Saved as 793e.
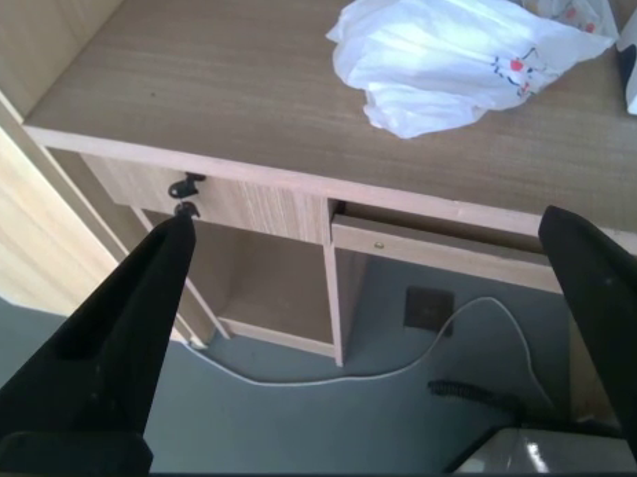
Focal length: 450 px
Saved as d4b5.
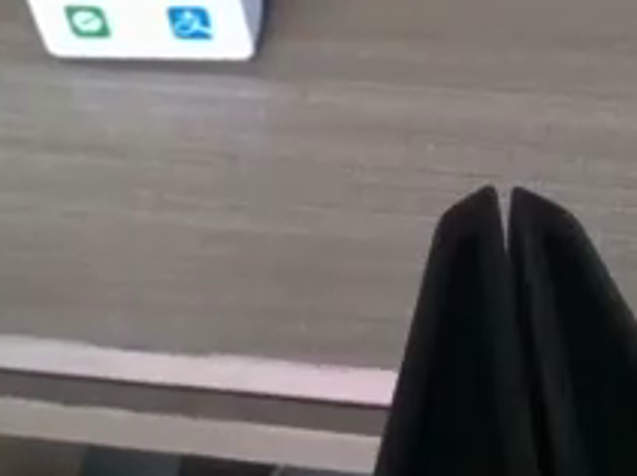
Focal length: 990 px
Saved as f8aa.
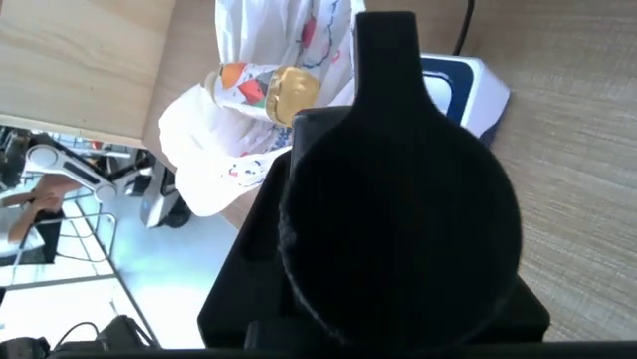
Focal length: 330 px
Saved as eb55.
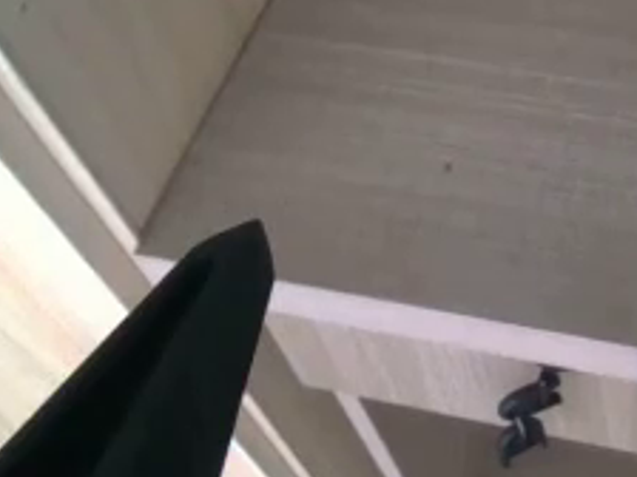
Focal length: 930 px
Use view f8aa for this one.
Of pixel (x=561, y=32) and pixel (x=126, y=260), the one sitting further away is pixel (x=126, y=260).
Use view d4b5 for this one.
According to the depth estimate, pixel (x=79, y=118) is forty-five centimetres from the camera.
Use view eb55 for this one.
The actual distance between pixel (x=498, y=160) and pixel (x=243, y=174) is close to eleven centimetres.
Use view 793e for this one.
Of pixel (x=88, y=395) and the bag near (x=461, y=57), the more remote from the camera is the bag near (x=461, y=57).
